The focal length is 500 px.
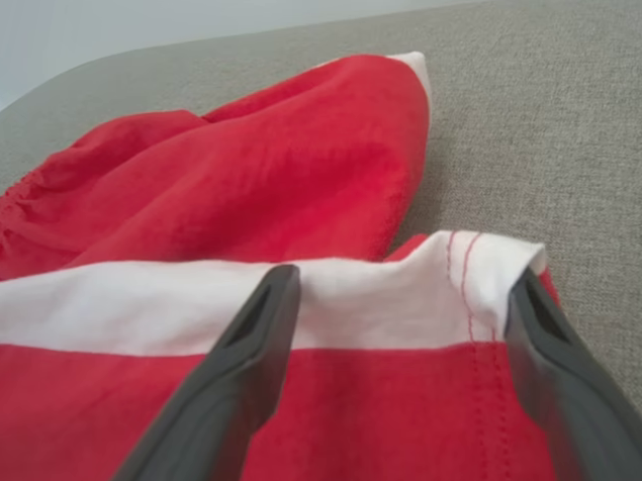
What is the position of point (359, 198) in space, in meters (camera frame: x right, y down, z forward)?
(0.012, -0.013, 0.156)

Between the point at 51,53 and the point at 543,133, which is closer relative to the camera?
the point at 543,133

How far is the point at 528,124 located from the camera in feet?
0.58

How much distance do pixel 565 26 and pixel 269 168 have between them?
0.17 m

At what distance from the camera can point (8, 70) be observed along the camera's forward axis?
91.4 cm

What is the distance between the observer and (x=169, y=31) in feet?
2.25

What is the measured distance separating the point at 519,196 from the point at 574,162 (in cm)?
2.3

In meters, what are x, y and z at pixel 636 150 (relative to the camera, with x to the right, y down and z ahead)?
(0.102, -0.030, 0.147)

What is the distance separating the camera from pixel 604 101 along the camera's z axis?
0.17 meters

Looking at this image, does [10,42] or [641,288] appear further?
[10,42]

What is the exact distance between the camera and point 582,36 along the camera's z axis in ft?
0.69

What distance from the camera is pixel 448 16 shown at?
0.28 metres

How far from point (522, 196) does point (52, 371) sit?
0.15 metres

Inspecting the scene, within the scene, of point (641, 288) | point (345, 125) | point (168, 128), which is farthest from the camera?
point (168, 128)

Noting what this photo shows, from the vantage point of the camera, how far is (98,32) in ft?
2.46

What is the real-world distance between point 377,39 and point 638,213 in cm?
20.1

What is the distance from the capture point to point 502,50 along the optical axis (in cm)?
22.8
